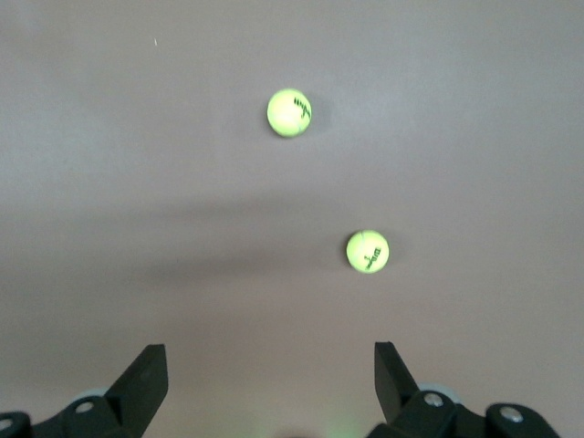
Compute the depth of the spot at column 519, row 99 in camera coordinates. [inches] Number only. 22.2
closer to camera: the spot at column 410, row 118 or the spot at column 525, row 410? spot at column 525, row 410
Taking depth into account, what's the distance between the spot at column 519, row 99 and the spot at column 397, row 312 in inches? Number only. 16.1
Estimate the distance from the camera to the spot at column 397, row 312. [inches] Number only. 25.2
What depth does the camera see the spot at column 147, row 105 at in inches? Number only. 22.7
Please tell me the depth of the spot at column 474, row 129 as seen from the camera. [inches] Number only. 22.6
